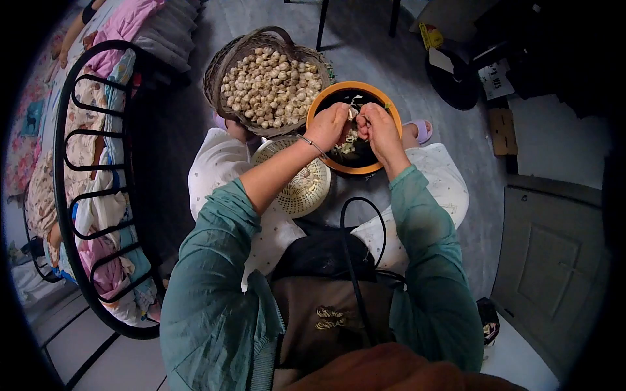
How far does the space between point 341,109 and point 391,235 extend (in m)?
0.294

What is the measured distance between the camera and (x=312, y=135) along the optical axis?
33.9 cm

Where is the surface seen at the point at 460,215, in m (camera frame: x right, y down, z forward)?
(0.330, 0.030, 0.356)

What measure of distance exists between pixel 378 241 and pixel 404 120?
23.90 inches

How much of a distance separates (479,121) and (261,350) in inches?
48.70

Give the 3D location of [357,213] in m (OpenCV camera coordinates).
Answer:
(0.195, 0.049, 0.842)

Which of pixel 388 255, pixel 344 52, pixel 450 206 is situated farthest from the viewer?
pixel 344 52

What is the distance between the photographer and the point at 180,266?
205 millimetres

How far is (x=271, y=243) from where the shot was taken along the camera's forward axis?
1.394ft

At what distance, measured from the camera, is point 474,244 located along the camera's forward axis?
84.4 cm

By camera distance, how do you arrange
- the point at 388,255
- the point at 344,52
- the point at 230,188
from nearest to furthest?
the point at 230,188
the point at 388,255
the point at 344,52

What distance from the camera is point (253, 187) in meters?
0.340

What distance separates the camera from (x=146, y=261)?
411 millimetres

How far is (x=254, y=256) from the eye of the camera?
0.410m

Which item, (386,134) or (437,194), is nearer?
(386,134)

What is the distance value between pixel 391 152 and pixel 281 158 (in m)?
0.196

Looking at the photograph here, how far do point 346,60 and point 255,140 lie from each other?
543mm

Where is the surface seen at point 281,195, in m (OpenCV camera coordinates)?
(-0.125, -0.027, 0.824)

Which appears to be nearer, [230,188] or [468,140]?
[230,188]

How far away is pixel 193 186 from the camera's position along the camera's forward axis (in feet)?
1.189

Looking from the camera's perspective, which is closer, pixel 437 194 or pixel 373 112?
pixel 373 112

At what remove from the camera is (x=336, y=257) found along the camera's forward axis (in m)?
0.365

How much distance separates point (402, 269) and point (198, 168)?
1.624 feet
